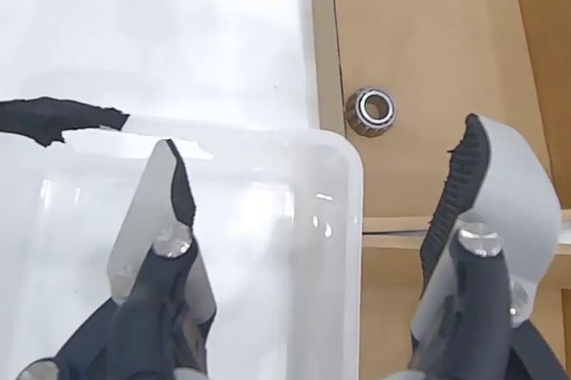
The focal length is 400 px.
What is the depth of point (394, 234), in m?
0.227
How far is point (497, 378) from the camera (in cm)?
6.6
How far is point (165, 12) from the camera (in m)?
0.300
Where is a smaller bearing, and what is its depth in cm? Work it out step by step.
Location: (369, 108)
Endpoints: (352, 94), (387, 129)
Apparent size = √((387 − 352)² + (129 − 94)²) = 49 px
Physical size ≈ 3.7 cm
Distance from the camera = focal length × physical size / apparent size = 400 × 3.7 / 49 = 30.2 cm
